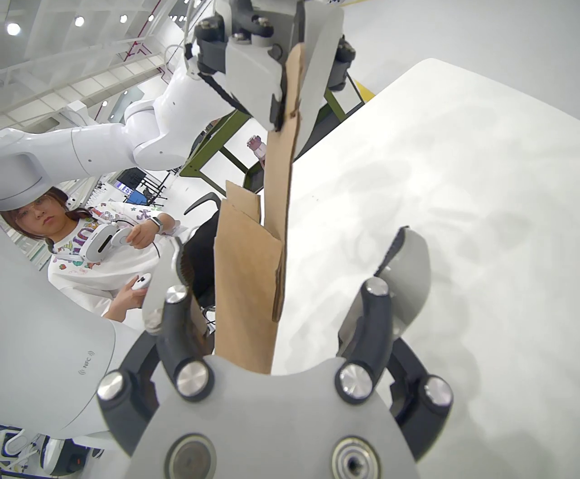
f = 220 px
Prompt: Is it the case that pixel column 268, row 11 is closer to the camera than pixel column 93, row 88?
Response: yep

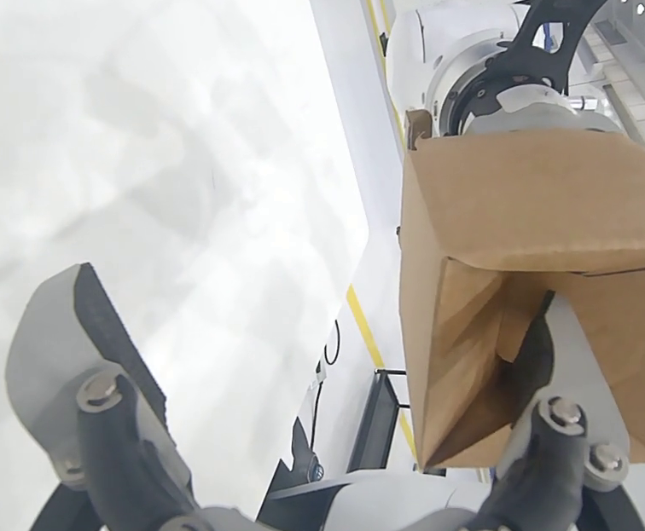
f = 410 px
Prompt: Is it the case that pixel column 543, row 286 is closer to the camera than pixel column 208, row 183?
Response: yep

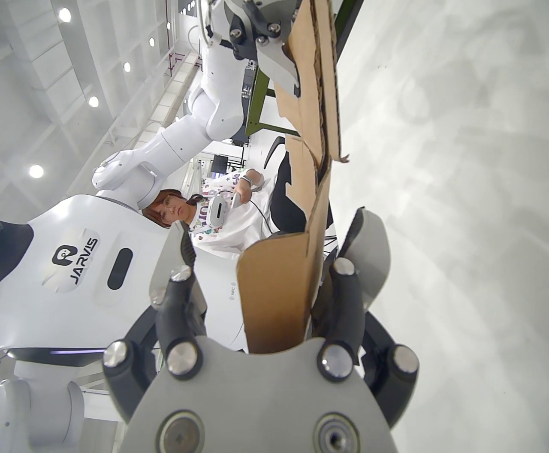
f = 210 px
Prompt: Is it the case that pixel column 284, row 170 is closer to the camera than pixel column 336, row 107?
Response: nope

